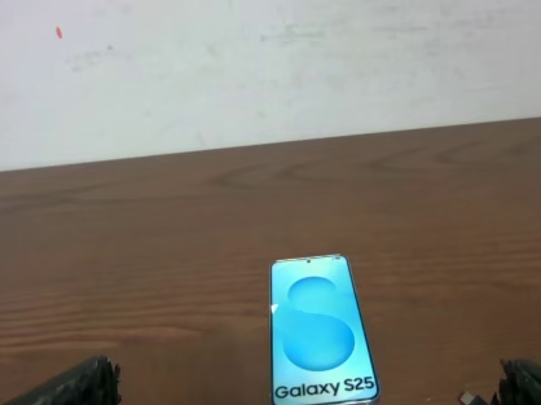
Are the gripper and the phone seen at 324,379 aligned to within 50 mm? Return a boolean.
false
What's the z-distance of the phone seen at 324,379 from the camera?
Depth: 274 mm.
